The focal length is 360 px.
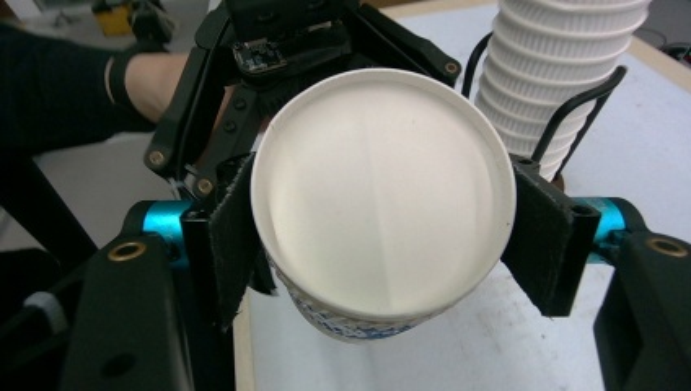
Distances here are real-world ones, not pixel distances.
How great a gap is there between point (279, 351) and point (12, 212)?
1.271 feet

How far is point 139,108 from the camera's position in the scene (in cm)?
22.9

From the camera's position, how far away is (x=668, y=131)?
361 mm

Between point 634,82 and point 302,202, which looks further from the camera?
point 634,82

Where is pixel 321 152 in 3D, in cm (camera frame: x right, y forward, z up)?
(-0.6, 8.4, 1.0)

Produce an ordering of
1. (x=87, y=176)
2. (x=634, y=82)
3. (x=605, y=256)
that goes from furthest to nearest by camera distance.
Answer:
(x=87, y=176)
(x=634, y=82)
(x=605, y=256)

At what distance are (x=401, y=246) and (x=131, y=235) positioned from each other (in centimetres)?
6.0

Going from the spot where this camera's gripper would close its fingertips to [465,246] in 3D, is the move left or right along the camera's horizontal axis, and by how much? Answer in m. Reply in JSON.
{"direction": "right", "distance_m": 0.018}

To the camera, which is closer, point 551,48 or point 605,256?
point 605,256

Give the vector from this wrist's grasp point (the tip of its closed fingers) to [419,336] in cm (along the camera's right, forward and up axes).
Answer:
(4.3, 13.5, -9.2)

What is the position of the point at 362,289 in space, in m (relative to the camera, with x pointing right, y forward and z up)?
(0.004, 0.077, -0.021)

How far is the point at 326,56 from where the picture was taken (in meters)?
0.14

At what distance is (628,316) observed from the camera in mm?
65

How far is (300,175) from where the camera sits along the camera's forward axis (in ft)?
0.27

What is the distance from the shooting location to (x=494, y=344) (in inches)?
9.45

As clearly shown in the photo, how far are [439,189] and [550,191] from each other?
0.083ft

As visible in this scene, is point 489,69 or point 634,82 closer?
point 489,69

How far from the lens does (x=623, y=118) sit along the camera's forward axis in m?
0.38

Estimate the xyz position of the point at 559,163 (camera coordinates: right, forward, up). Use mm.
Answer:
(166, 274, 24)

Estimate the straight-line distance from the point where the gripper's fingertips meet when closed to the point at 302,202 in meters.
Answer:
0.04

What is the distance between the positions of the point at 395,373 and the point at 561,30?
0.746ft

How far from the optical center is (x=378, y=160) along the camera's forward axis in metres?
0.08

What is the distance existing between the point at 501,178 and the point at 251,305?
0.23 meters

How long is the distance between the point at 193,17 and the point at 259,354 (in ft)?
7.47

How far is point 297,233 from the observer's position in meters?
0.08

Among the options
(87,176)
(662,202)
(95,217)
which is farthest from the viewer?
(87,176)

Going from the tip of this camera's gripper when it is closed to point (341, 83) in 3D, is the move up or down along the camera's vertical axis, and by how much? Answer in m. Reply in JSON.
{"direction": "up", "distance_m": 0.034}
